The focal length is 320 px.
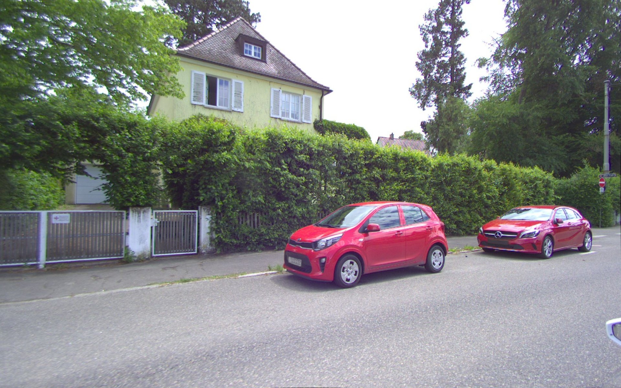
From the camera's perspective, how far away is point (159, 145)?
27.3ft

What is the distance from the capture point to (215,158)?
8.22 m

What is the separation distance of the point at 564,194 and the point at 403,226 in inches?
829

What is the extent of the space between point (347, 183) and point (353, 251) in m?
5.77

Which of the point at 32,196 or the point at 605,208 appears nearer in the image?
the point at 32,196

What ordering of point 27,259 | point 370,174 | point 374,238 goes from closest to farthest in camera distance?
point 374,238 < point 27,259 < point 370,174

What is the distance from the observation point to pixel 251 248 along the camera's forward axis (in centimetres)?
873

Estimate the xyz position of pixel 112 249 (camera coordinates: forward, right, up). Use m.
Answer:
(7.38, -4.64, -1.18)

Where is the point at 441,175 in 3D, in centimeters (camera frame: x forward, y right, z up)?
(1249, 505, 78)

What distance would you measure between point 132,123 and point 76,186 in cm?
1393

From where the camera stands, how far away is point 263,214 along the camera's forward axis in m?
9.06

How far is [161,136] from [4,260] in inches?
154

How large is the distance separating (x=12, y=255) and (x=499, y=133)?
32677 mm

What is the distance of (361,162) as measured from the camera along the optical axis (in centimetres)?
1135

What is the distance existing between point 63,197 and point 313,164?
1549 cm

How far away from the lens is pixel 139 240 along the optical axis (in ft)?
24.6

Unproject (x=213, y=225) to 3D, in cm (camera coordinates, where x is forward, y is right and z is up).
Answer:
(825, -257, -72)

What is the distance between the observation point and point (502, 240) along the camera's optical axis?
8957 millimetres

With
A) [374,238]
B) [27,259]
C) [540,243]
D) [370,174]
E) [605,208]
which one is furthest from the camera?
[605,208]

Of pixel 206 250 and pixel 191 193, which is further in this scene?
pixel 191 193

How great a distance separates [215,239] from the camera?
829cm

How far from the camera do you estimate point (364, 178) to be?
34.9ft

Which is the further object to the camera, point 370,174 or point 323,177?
point 370,174
